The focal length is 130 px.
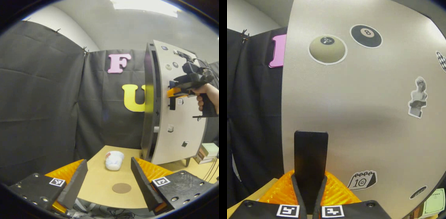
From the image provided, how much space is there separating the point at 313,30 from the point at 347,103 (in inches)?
4.79

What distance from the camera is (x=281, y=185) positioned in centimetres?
8.8

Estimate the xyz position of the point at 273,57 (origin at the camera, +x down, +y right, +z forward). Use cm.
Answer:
(-47.0, -45.8, 81.3)

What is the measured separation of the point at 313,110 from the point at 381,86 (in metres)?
0.094

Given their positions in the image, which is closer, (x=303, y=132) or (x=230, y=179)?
(x=303, y=132)

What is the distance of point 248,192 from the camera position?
2.581ft

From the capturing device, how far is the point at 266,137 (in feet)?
2.549

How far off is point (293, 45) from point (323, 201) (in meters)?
0.192

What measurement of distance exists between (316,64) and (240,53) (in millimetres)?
1176

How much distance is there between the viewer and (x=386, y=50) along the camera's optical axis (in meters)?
0.156

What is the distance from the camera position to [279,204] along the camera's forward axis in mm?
55

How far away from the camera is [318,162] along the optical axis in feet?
0.376

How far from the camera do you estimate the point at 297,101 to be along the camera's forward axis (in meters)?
0.138

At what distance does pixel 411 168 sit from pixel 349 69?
8.02 inches

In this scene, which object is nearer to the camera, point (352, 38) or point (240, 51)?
point (352, 38)

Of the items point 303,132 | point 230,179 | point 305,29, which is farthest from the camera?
point 230,179

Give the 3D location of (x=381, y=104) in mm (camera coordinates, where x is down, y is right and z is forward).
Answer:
(-8, 58, 156)

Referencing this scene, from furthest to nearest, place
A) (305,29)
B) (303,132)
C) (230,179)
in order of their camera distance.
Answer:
(230,179) → (305,29) → (303,132)

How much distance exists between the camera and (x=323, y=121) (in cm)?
14.4

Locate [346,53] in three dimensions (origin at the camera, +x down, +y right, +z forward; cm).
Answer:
(-8.1, 1.7, 14.8)

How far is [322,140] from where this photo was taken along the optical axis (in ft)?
0.379

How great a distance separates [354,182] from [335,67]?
0.592ft

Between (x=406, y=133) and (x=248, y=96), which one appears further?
(x=248, y=96)
